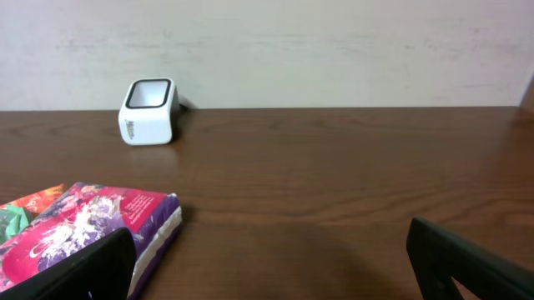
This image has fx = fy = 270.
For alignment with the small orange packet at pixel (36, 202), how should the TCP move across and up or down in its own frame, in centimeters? Left 26.7 centimeters, down 11.5 centimeters
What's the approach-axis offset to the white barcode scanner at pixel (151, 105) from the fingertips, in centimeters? 38.9 centimeters
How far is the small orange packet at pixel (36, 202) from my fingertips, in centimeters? 34.4 centimeters
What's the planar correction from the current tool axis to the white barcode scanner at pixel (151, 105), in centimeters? Left 20.1 centimeters, down 5.6 centimeters
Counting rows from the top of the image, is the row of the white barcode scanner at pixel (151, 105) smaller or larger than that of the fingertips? Smaller
